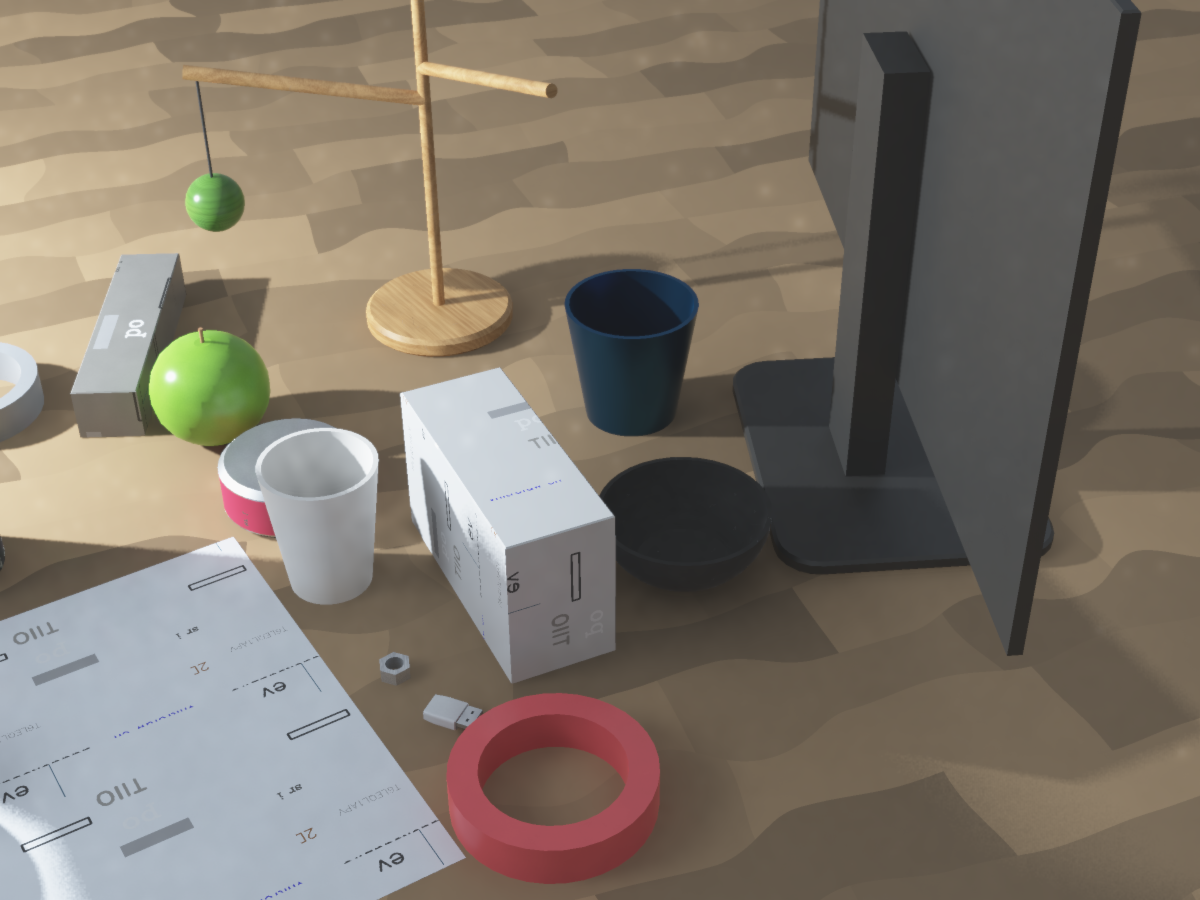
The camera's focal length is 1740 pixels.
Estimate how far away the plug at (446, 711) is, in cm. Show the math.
Real size ≈ 2.6 cm
Endpoints: (427, 705), (473, 720)
Size in pixels = √((473 - 427)² + (720 - 705)²) = 48 px
Distance = focal length × real size / size in pixels = 1740 × 2.6 / 48 = 94.2 cm
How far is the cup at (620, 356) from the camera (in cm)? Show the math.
Real size ≈ 11.0 cm
Endpoints: (604, 431), (639, 269)
Size in pixels = √((639 - 604)² + (431 - 269)²) = 166 px
Distance = focal length × real size / size in pixels = 1740 × 11.0 / 166 = 115.3 cm
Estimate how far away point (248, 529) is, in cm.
105.8
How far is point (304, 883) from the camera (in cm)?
84.5
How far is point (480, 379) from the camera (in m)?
1.025
